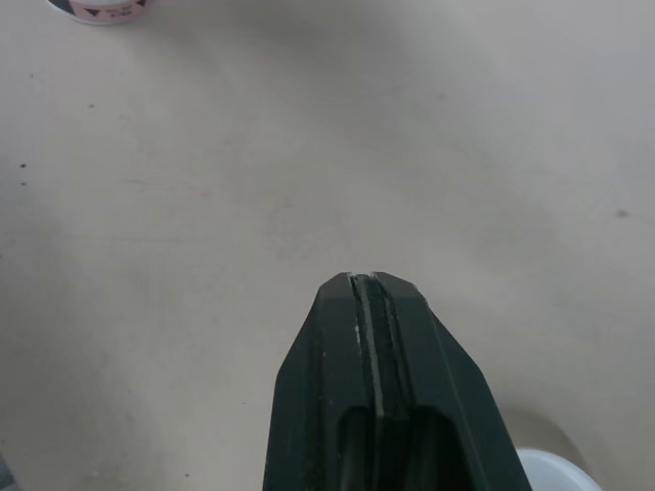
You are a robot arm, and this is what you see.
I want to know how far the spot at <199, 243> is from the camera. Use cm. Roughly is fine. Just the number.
14
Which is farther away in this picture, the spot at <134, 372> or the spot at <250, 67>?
spot at <250, 67>
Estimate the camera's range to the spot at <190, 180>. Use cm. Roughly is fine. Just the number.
15
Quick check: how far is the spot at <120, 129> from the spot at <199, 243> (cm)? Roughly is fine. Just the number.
6
